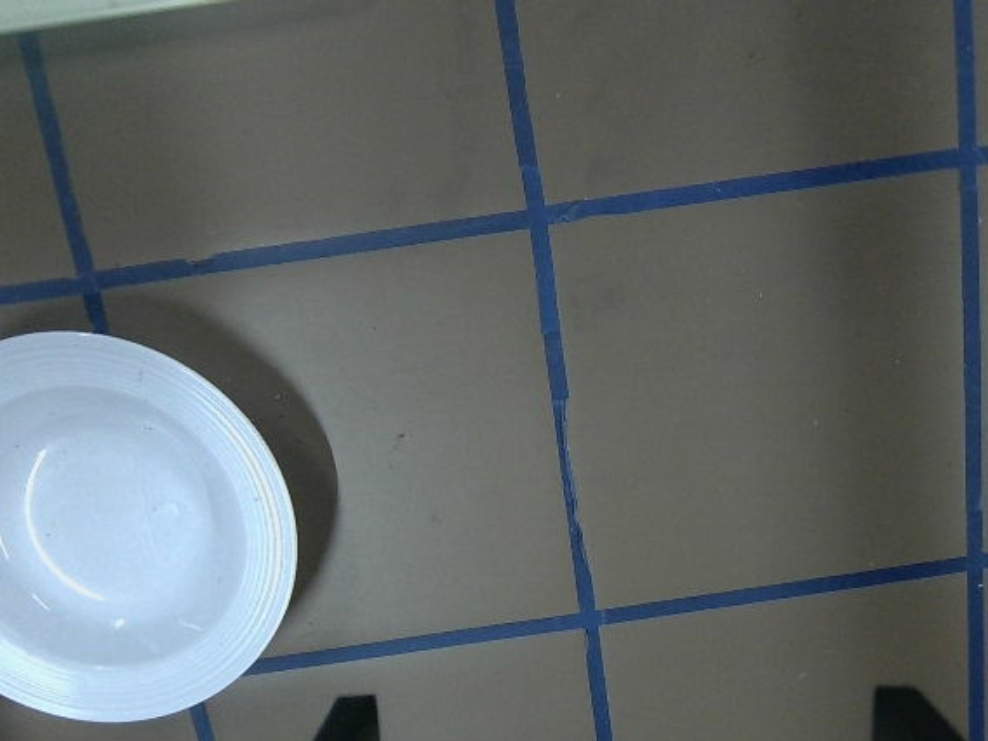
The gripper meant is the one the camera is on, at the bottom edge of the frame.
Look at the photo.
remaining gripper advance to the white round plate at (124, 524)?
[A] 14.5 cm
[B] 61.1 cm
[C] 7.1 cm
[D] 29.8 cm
D
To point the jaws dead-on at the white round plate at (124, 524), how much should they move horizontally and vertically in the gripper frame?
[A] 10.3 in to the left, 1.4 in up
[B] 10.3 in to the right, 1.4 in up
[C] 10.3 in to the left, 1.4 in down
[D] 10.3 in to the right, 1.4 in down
C
